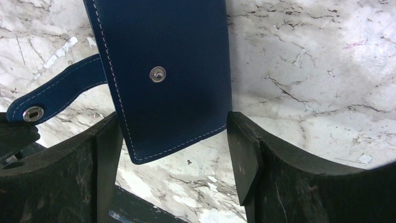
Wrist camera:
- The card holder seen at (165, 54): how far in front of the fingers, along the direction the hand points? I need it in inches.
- 0.6 inches
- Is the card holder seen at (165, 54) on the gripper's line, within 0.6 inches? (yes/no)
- No
